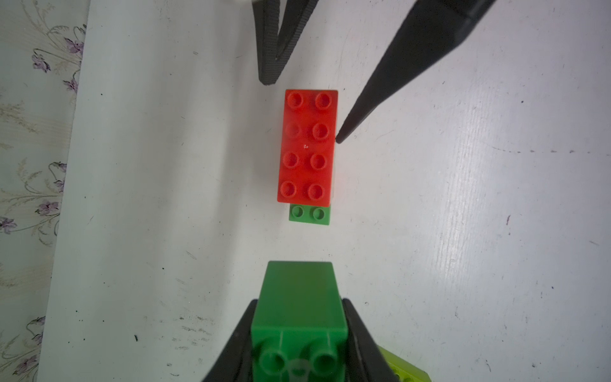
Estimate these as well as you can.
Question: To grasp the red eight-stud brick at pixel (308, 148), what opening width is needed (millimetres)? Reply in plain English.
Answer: Something like 30 millimetres.

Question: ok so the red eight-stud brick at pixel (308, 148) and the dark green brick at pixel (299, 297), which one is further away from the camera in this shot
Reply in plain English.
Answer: That would be the red eight-stud brick.

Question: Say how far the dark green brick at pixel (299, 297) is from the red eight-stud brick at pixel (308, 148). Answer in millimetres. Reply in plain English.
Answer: Best guess: 70 millimetres.

